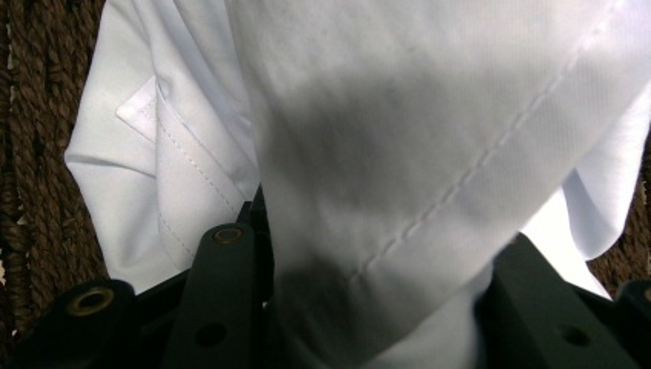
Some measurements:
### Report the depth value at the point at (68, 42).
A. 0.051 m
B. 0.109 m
B.

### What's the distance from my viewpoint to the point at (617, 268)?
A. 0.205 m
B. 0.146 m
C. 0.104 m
B.

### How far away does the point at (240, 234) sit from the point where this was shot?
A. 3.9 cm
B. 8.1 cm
B.

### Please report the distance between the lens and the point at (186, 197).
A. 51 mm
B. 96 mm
B.

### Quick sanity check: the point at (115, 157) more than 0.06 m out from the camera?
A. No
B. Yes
B.

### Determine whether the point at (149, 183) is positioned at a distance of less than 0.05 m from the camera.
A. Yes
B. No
B.

